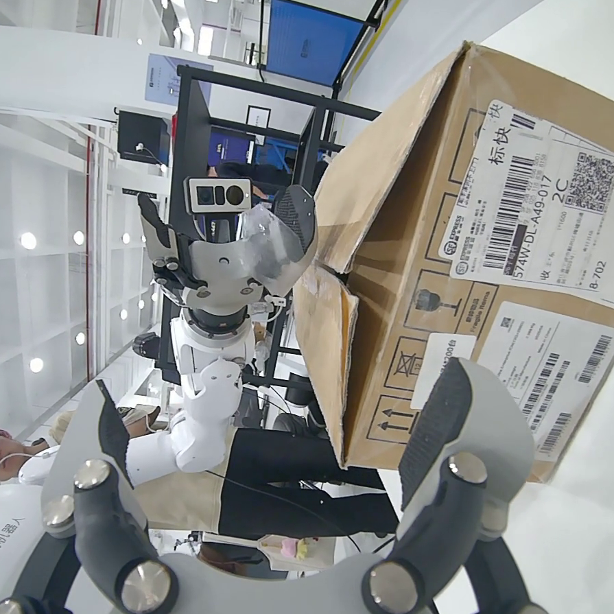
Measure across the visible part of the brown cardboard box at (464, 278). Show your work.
True size: about 24.1 cm
Edge pixels: (384, 467), (553, 74)
Apparent size = sqrt((553 - 384)^2 + (467 - 74)^2) = 428 px
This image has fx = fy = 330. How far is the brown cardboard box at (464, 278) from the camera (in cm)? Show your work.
Distance = focal length * true size / apparent size = 330 * 24.1 / 428 = 18.6 cm
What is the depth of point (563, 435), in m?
0.231
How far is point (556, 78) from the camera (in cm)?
15.1
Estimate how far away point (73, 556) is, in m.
0.070
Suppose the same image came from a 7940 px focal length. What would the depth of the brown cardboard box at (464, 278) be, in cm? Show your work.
Distance = focal length * true size / apparent size = 7940 * 24.1 / 428 = 447.1 cm
